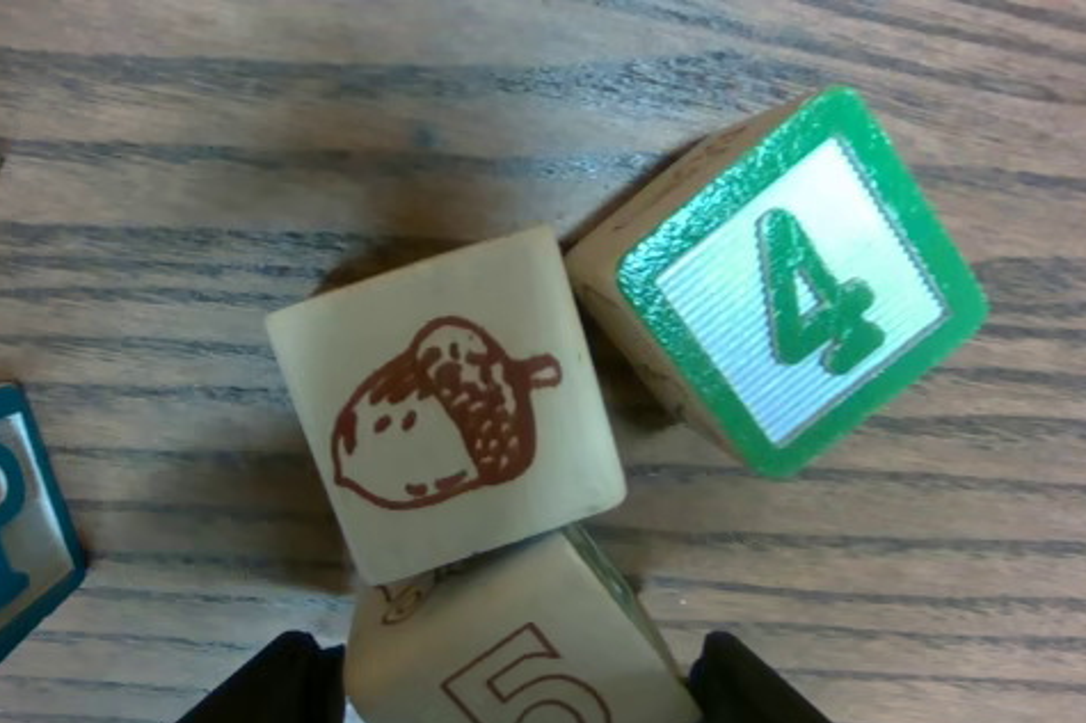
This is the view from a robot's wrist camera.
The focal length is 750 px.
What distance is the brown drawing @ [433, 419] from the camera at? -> 7.4 cm
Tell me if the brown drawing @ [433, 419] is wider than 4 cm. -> No
